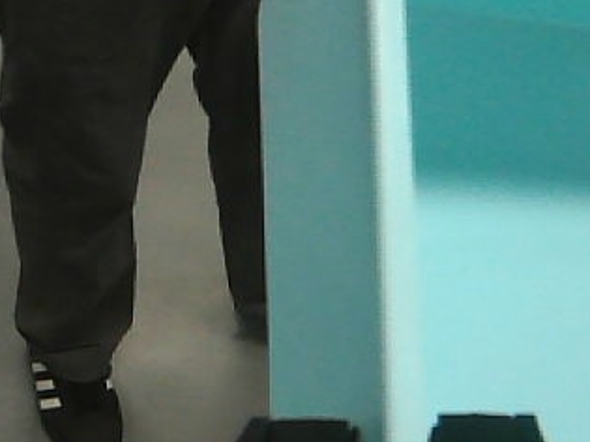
Query: Depth-wise, which is further back, pixel x=32, y=216 or pixel x=495, y=75?
Result: pixel x=32, y=216
Query: How distant is pixel x=495, y=75 from pixel x=353, y=349?
Result: approximately 14.2 centimetres
Query: how far away is pixel x=353, y=349 from the camera in this shot
Result: approximately 13.0 centimetres
Query: Camera distance of pixel x=139, y=427?
Result: approximately 145.0 centimetres
